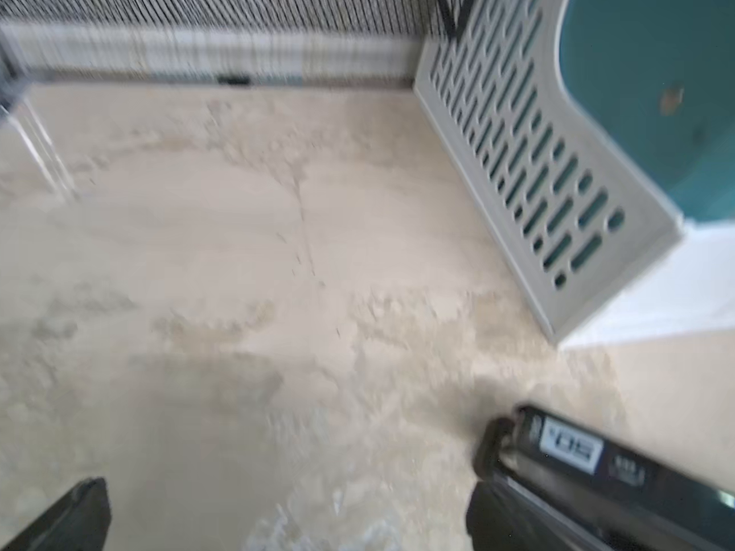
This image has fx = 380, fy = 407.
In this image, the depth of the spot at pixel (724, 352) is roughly 259 mm.
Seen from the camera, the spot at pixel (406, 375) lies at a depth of 214 mm.
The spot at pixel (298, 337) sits 215 mm from the camera.
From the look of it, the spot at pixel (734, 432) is 230 mm from the camera.
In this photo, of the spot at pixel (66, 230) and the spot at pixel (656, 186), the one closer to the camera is the spot at pixel (656, 186).
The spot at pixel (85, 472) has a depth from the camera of 153 mm.
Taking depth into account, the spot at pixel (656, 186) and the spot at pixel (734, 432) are 135 mm apart.
